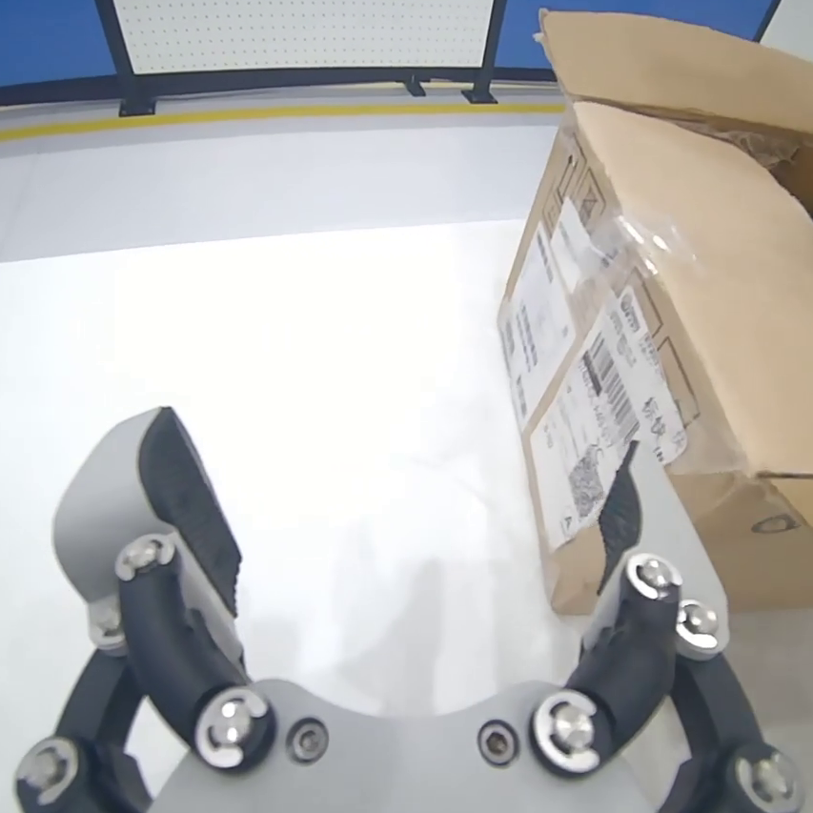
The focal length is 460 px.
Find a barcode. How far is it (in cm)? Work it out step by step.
Pixel: (586, 483)
Edges: (580, 458), (592, 512)
Span in the image = √((592 - 580)² + (512 - 458)²) = 55 px
Actual span ≈ 2.6 cm
Distance from the camera = focal length × actual span / span in the image = 460 × 2.6 / 55 = 21.7 cm
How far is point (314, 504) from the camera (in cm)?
27.1
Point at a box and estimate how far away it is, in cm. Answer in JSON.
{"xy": [671, 287], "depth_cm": 15.8}
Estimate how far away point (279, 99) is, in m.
1.919
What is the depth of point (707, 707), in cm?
7.1
